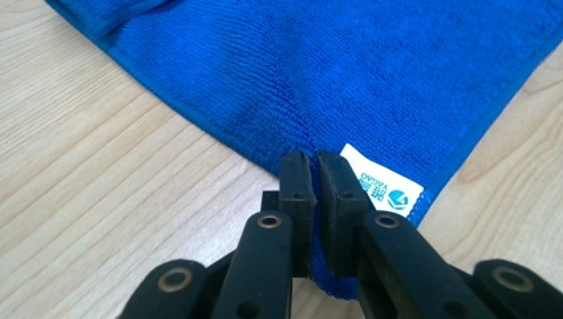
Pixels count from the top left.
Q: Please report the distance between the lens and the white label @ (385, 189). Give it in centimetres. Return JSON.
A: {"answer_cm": 9.6}
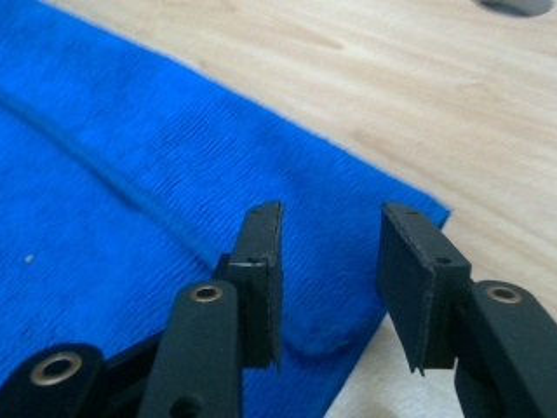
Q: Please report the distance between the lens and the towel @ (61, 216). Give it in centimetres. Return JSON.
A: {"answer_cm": 14.8}
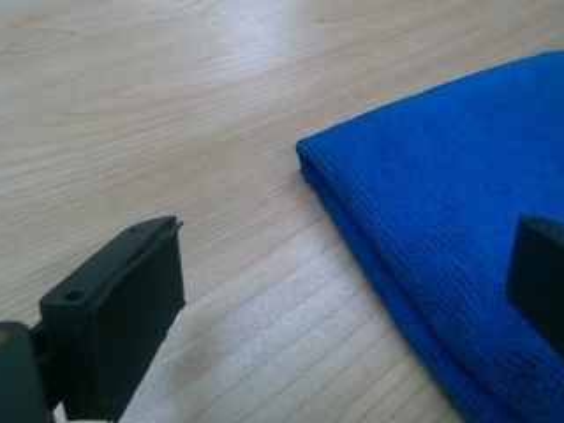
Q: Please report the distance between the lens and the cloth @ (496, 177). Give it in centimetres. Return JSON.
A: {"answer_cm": 14.2}
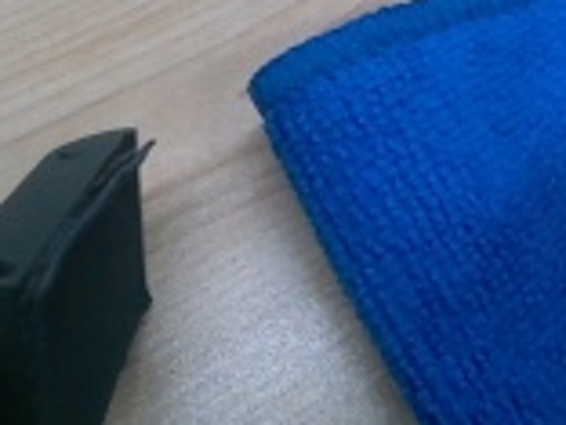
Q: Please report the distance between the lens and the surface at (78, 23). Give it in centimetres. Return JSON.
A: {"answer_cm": 12.2}
